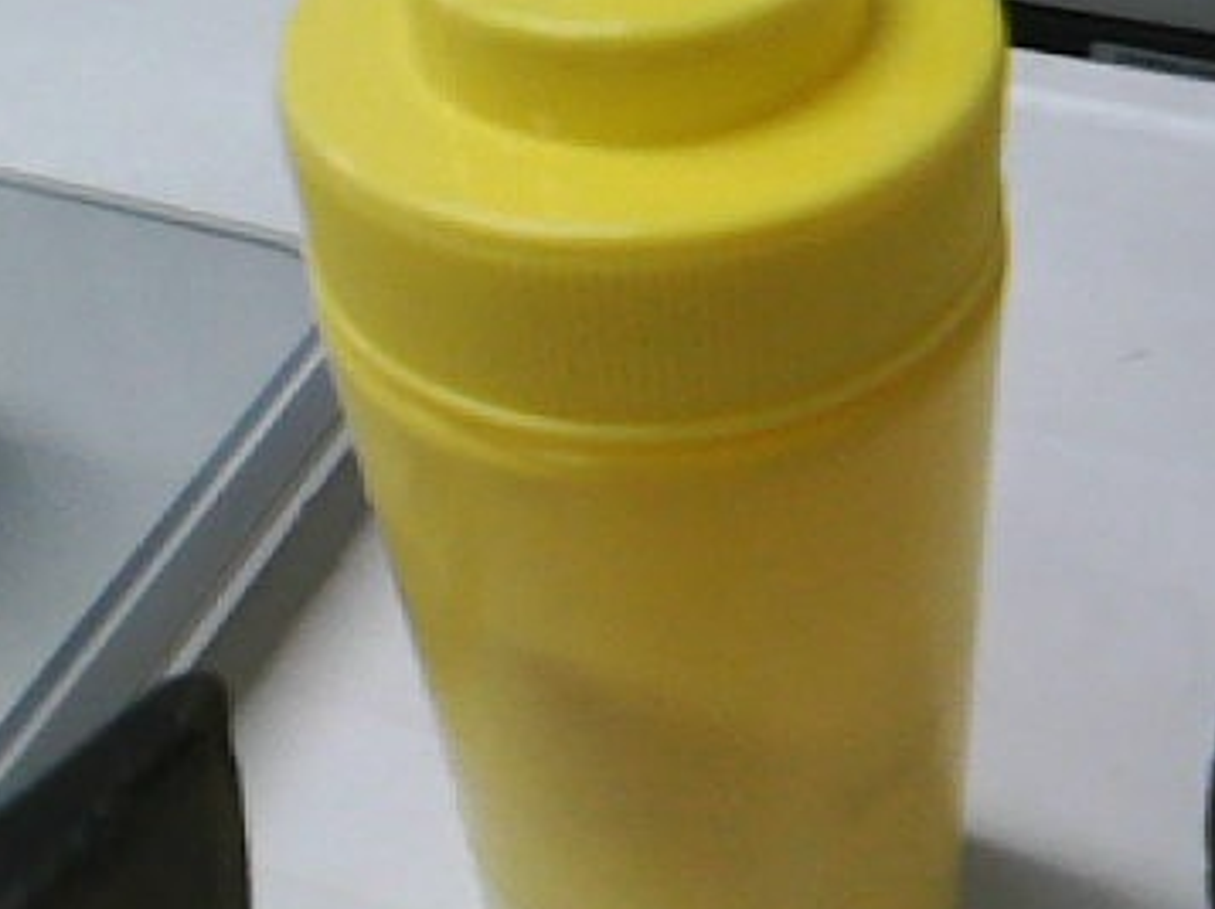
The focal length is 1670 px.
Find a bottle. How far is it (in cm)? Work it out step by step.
Position in the image: (668, 512)
Opposite edges: (335, 371), (998, 371)
Size in the image = 998 - 335 = 663 px
Real size ~ 5.7 cm
Depth = focal length * real size / size in the image = 1670 * 5.7 / 663 = 14.4 cm
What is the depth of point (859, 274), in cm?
12.4
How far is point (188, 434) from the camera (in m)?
0.28
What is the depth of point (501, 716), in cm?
15.9
